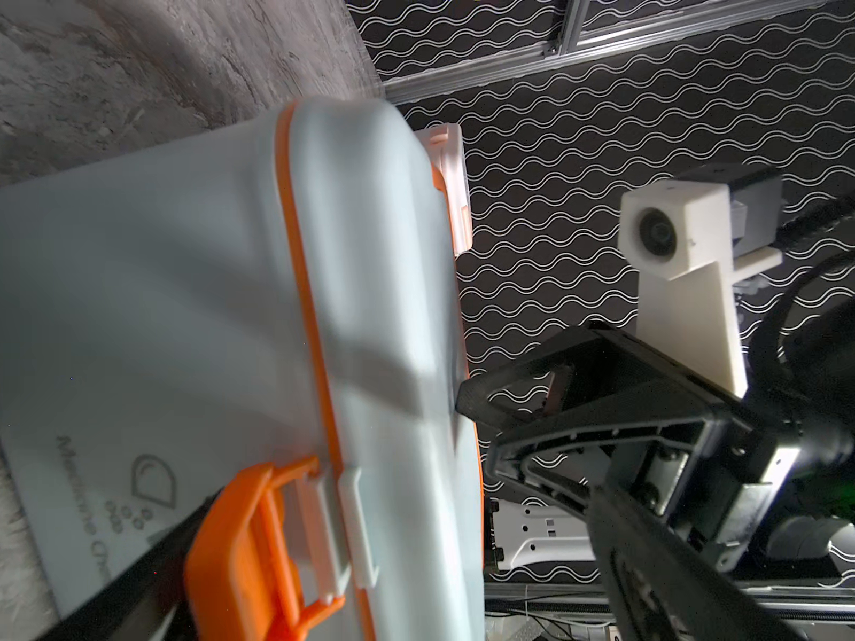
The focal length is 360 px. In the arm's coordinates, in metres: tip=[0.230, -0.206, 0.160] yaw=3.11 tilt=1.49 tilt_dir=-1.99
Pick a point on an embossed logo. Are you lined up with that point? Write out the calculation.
Embossed logo: at (156, 488)
Going straight down, the gripper lands at: (390, 508)
Gap right in the picture: about -0.002 m
Gap up in the picture: about 0.008 m
Picture right, in the arm's axes = (cos(yaw), sin(yaw)) = (cos(3.11), sin(3.11)) = (-1.000, 0.032)
Picture up, in the arm's axes = (-sin(yaw), cos(yaw)) = (-0.032, -1.000)
Move = gap right * picture right + gap up * picture up = -0.002 * (-1.000, 0.032) + 0.008 * (-0.032, -1.000) = (0.002, -0.008) m
New position = tip + move = (0.230, -0.206) + (0.002, -0.008) = (0.232, -0.214) m
Distance to move = sqrt(0.002^2 + (-0.008)^2) = 0.008 m
Lined up (within 0.02 m)? 0.008 < 0.02, so yes
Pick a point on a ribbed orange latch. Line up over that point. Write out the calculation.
Ribbed orange latch: at (251, 533)
Going straight down, the gripper lands at: (390, 508)
Gap right in the picture: about -0.029 m
Gap up in the picture: about -0.010 m
Picture right, in the arm's axes = (cos(yaw), sin(yaw)) = (cos(3.11), sin(3.11)) = (-1.000, 0.032)
Picture up, in the arm's axes = (-sin(yaw), cos(yaw)) = (-0.032, -1.000)
Move = gap right * picture right + gap up * picture up = -0.029 * (-1.000, 0.032) + (-0.010) * (-0.032, -1.000) = (0.029, 0.009) m
New position = tip + move = (0.230, -0.206) + (0.029, 0.009) = (0.259, -0.197) m
Distance to move = sqrt(0.029^2 + 0.009^2) = 0.030 m
Already lined up (within 0.02 m)? 0.030 >= 0.02, so no
